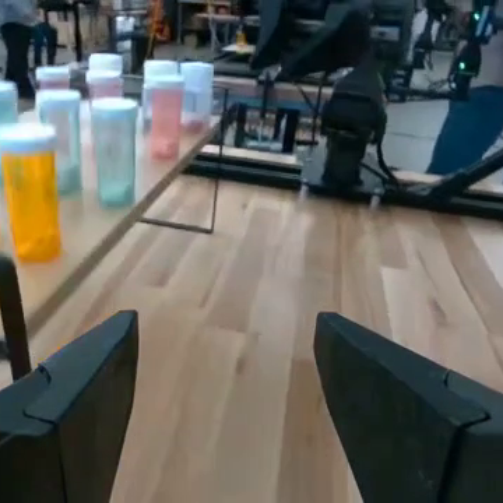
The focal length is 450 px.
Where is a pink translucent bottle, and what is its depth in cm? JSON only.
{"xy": [165, 85], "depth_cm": 34.9}
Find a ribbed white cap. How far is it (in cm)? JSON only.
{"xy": [25, 137], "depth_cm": 19.9}
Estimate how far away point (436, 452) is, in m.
0.07
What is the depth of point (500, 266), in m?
0.56
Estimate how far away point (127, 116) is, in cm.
25.8
